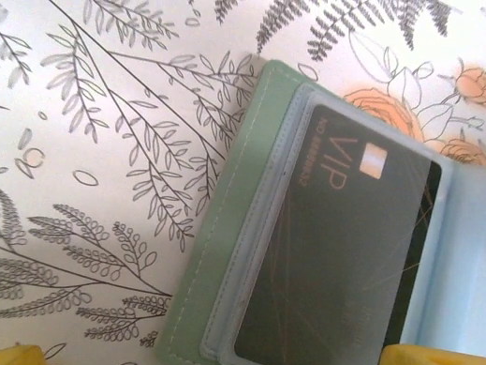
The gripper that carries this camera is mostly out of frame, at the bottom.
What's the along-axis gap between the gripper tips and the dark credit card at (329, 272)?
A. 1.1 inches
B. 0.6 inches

A

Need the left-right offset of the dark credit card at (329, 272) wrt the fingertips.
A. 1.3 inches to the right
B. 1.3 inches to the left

A

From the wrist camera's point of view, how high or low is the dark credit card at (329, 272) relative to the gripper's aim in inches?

0.3 inches up

